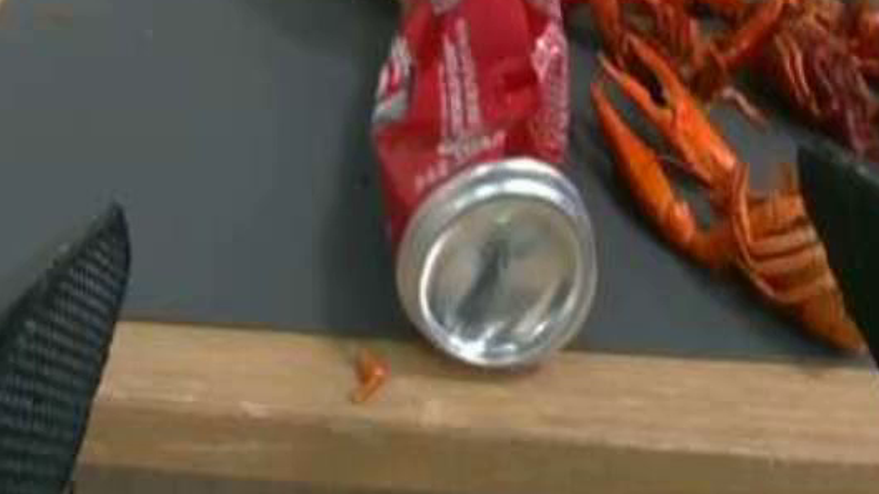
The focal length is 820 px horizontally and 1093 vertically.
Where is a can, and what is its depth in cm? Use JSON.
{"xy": [488, 224], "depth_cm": 20.6}
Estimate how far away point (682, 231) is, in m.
0.269
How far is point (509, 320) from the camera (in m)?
0.217
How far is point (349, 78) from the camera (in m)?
0.328
